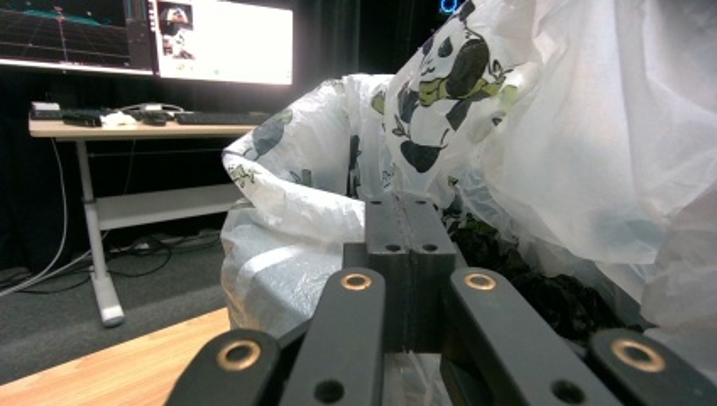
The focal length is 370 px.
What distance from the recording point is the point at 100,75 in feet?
4.69

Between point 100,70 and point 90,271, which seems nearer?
point 100,70

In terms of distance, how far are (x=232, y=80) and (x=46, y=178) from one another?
88.0 centimetres

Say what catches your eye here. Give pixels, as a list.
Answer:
- bag (582, 142)

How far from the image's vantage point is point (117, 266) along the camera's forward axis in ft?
5.70

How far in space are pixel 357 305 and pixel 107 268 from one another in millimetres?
2057

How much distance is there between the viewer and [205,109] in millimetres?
1835

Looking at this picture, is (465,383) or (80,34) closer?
(465,383)

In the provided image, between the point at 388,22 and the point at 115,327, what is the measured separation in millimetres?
1525

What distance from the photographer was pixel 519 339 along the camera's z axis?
58mm

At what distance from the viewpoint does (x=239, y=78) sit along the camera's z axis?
1.68 metres

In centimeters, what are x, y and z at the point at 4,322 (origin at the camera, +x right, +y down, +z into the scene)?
(-130.3, 43.2, 134.0)

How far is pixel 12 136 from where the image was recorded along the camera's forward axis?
57.17 inches

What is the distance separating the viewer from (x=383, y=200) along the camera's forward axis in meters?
0.13

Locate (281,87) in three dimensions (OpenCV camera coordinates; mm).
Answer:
(-378, -568, 1774)

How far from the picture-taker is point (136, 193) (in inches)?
64.71

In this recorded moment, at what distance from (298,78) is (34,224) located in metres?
1.33

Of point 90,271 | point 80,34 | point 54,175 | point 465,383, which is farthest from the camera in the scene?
point 90,271
